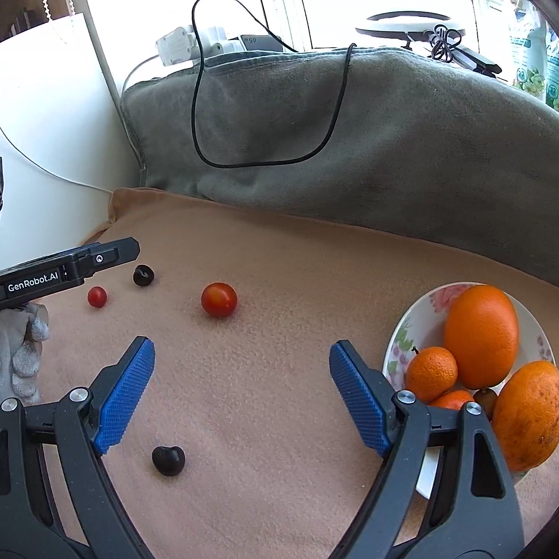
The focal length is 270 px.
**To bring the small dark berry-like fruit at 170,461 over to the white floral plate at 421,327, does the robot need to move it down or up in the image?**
up

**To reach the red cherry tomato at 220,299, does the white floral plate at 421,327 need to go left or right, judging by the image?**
left

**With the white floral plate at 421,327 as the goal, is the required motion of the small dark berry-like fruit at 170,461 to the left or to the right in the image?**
right

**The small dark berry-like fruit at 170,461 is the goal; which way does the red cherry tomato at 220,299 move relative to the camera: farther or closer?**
closer

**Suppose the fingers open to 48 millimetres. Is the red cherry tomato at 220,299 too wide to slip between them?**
No

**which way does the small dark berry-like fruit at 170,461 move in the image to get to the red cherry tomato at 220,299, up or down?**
up

